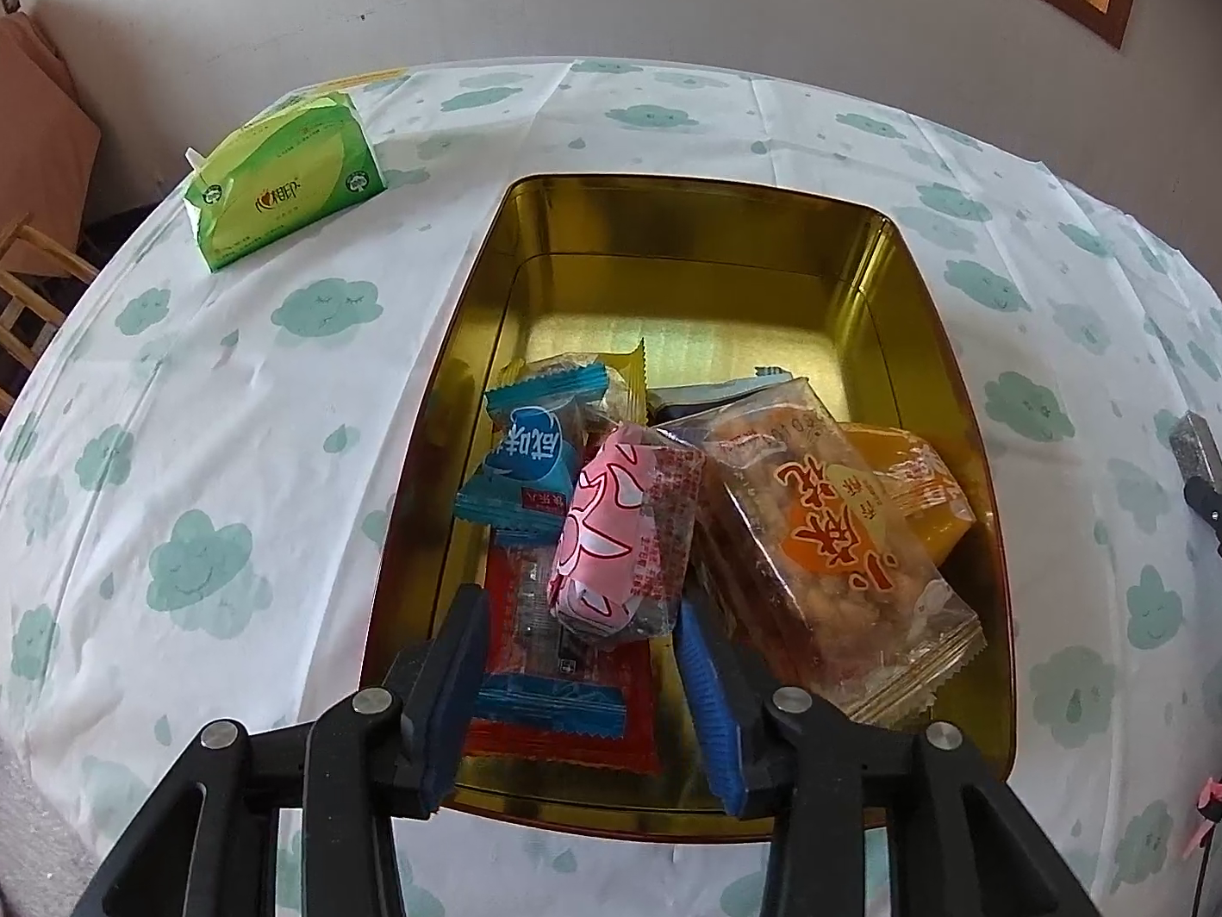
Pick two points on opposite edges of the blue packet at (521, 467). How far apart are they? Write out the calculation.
Actual size ≈ 5.6 cm
Endpoints: (499, 537), (553, 371)
Size in pixels = √((553 − 499)² + (537 − 371)²) = 175 px
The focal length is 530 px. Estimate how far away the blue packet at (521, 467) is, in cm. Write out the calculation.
Distance = focal length × actual size ÷ size in pixels = 530 × 5.6 ÷ 175 = 17.0 cm
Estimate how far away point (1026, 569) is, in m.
0.162
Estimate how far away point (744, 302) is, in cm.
23.4
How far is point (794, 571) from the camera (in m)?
0.115
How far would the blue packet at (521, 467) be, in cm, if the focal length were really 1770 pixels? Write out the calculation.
Distance = focal length × actual size ÷ size in pixels = 1770 × 5.6 ÷ 175 = 56.6 cm
